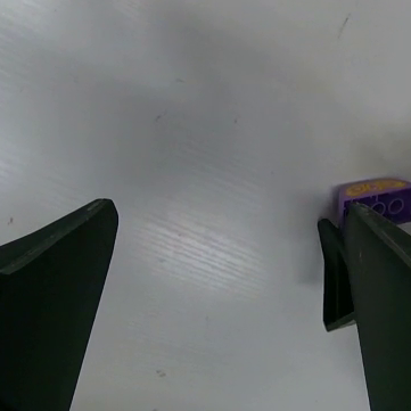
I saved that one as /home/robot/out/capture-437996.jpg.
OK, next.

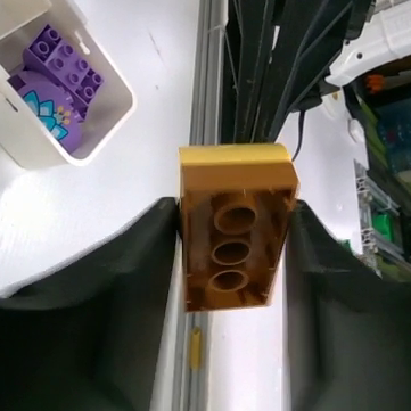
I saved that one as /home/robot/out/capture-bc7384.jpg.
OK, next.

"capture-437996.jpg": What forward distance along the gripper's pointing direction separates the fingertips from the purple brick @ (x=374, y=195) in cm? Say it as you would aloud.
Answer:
Eleven centimetres.
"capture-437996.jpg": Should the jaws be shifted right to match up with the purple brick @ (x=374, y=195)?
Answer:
Yes.
